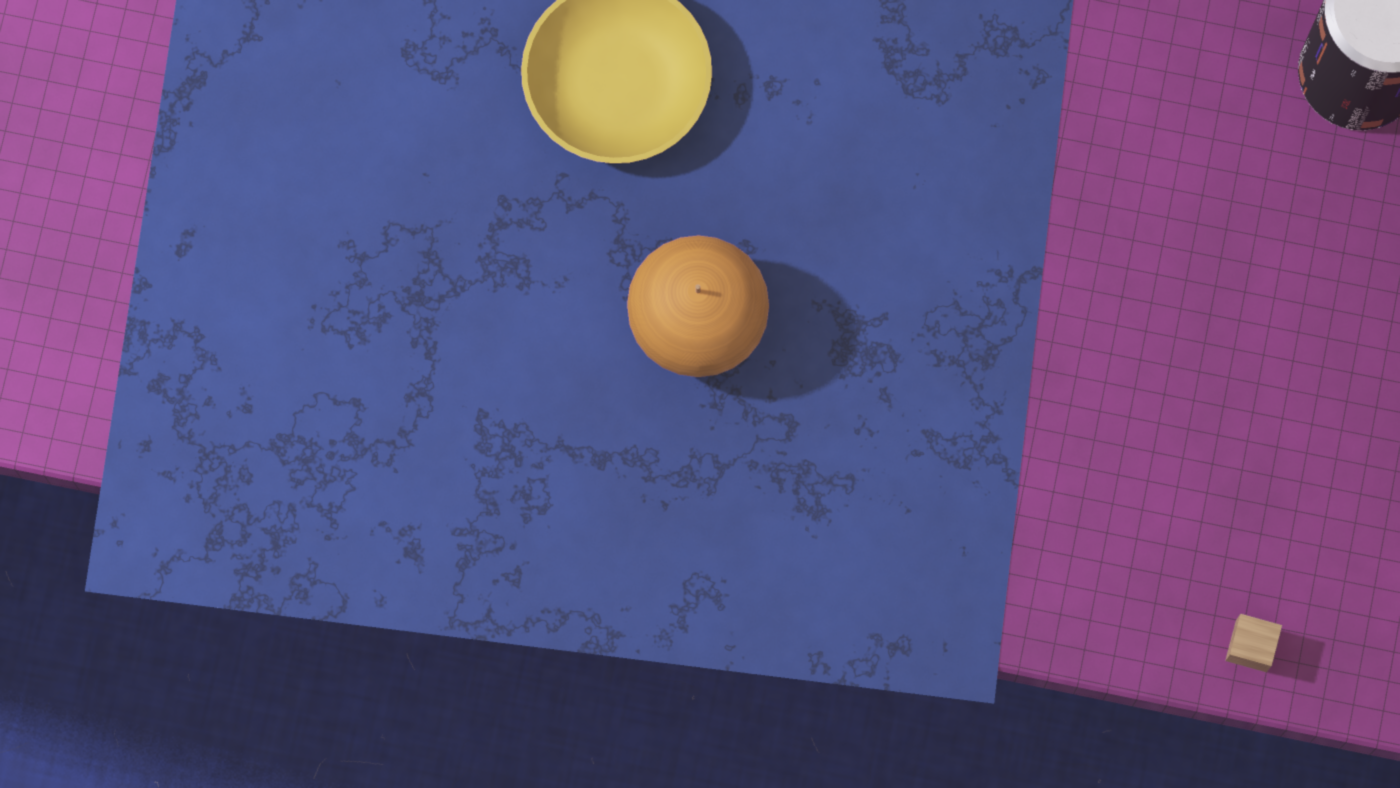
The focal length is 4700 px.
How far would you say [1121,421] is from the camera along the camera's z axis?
2.492 meters

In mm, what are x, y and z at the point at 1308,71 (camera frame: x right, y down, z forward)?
(323, -171, 2494)

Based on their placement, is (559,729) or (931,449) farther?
(559,729)

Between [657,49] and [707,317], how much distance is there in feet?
0.578

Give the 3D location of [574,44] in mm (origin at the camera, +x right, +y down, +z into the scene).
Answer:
(-68, -188, 2530)

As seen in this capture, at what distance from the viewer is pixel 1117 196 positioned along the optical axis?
2.518 meters

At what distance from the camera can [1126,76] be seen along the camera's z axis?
2532 millimetres

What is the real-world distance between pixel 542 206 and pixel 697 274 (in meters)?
0.120

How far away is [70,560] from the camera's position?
3225 millimetres

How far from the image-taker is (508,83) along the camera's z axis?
253.1 cm

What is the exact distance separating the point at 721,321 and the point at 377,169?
8.62 inches

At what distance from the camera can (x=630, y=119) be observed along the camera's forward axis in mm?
2523

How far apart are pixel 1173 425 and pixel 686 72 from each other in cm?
32.2

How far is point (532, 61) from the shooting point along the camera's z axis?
2.513 metres

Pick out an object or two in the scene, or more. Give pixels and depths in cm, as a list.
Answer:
- bowl (616, 76): 252.8 cm

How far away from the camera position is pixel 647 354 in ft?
8.086

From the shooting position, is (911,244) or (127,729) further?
(127,729)
